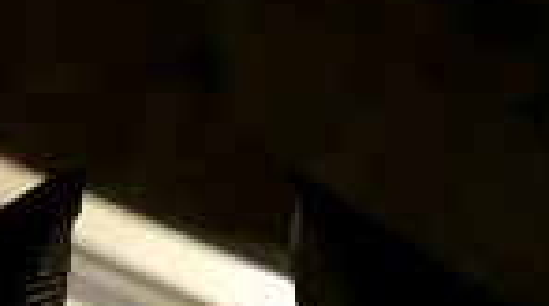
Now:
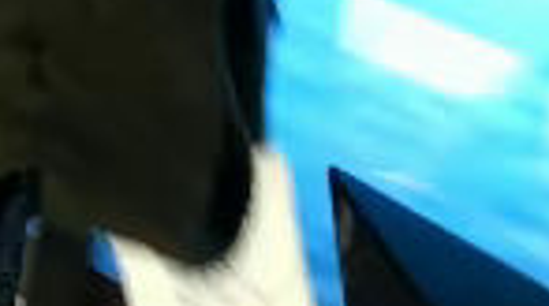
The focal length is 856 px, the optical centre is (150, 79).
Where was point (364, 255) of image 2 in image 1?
on the gripper
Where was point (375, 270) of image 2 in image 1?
on the gripper
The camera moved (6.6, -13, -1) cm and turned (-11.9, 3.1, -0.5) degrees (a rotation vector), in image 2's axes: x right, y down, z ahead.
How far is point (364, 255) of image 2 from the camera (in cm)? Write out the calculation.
Match in image 1: it moves with the camera, so can't triangulate
Estimated depth: about 16.7 cm
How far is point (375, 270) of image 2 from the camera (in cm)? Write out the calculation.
Match in image 1: it moves with the camera, so can't triangulate
Estimated depth: about 16.1 cm
